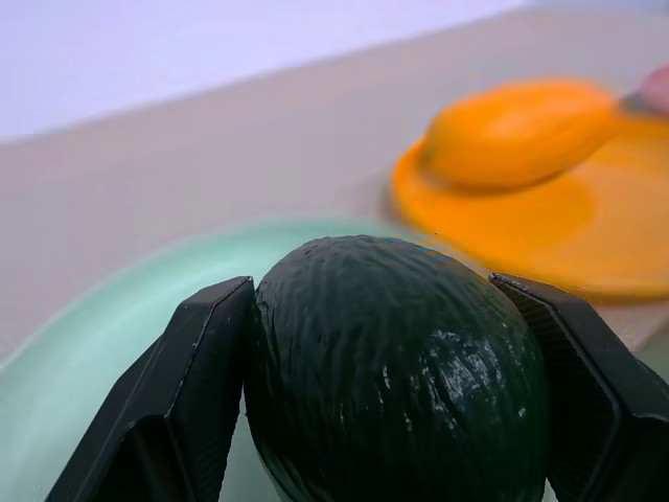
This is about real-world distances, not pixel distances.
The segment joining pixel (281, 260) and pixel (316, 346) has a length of 0.031 meters.
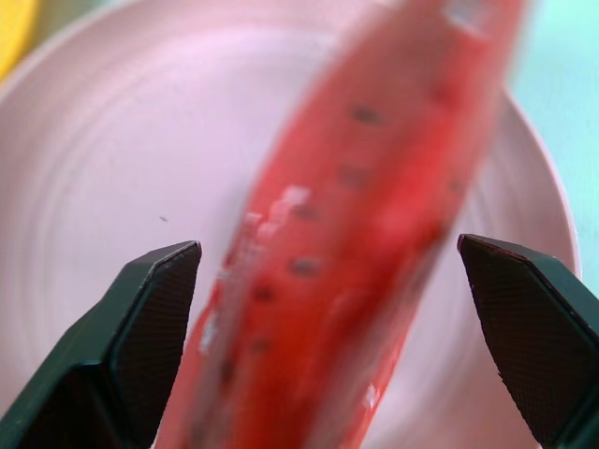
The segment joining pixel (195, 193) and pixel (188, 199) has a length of 0.004 meters.
